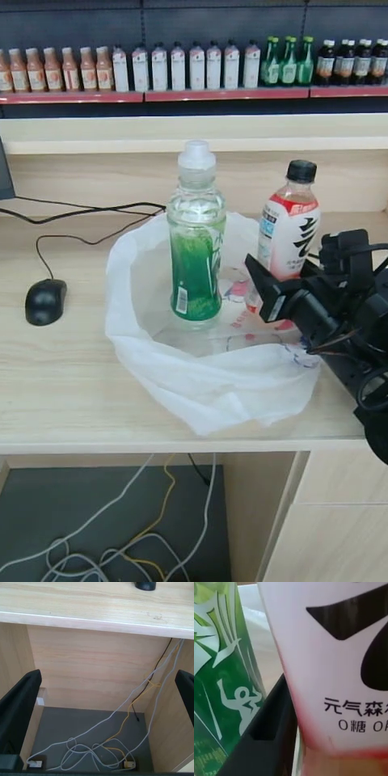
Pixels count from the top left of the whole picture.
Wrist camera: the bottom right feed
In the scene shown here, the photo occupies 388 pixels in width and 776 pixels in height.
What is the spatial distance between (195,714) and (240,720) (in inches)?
0.96

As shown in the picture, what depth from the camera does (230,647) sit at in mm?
139

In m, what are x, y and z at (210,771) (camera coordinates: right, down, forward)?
(-0.051, 0.061, 0.169)

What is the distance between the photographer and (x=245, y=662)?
5.91 inches

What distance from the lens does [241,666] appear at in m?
0.147

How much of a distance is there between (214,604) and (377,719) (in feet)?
0.322

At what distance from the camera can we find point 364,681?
62 mm

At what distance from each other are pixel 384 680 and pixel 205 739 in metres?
0.127

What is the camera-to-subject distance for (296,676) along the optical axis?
7.3 cm

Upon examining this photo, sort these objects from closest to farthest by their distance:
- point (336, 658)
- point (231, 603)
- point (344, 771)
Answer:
point (336, 658)
point (344, 771)
point (231, 603)

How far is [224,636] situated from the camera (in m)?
0.134

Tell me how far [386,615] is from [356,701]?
0.088 ft

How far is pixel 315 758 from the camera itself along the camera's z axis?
91mm

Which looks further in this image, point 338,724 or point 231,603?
point 231,603

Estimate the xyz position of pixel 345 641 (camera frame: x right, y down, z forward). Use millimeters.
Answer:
(13, -9, 56)

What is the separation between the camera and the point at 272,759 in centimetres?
7.6

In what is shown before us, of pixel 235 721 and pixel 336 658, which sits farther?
pixel 235 721
